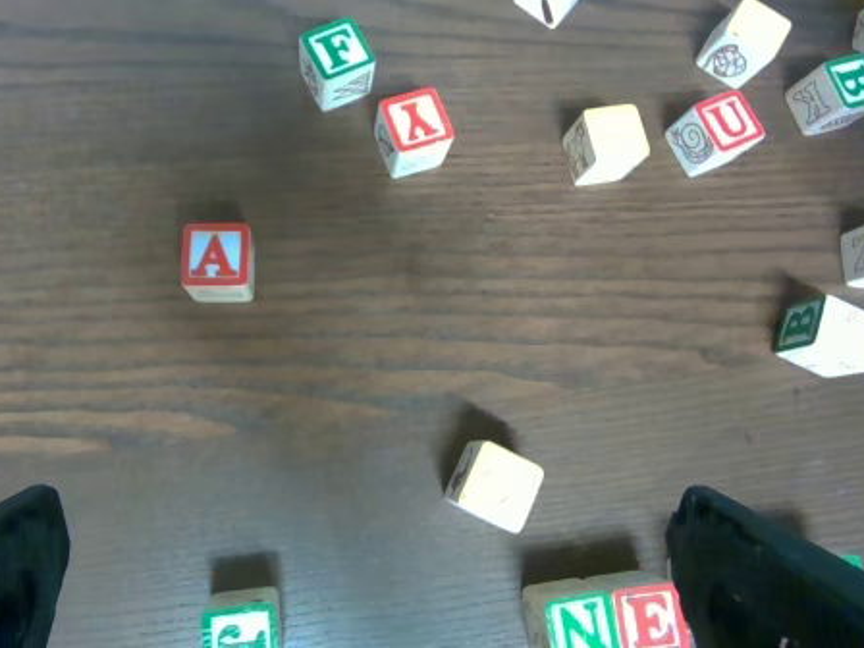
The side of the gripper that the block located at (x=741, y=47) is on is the right.
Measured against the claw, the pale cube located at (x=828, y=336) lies right.
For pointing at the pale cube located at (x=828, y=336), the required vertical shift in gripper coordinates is down.
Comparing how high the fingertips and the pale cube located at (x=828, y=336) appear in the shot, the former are lower.
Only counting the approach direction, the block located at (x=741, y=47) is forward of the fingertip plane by 298 millimeters.
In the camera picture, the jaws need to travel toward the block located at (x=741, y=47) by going up.
